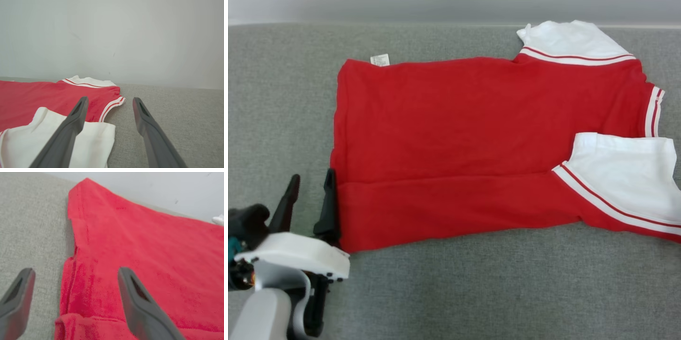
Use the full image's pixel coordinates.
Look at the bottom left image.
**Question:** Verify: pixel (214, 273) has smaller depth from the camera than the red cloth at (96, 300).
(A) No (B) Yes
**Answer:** A

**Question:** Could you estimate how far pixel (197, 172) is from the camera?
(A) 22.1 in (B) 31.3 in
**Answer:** A

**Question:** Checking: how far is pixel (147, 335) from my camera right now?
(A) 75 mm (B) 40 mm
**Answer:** A

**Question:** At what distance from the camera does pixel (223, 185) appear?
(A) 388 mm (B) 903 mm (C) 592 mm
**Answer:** C

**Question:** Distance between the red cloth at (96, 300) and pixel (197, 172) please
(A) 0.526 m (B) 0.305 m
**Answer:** A

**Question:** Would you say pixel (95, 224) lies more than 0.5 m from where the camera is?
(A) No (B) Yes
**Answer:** A

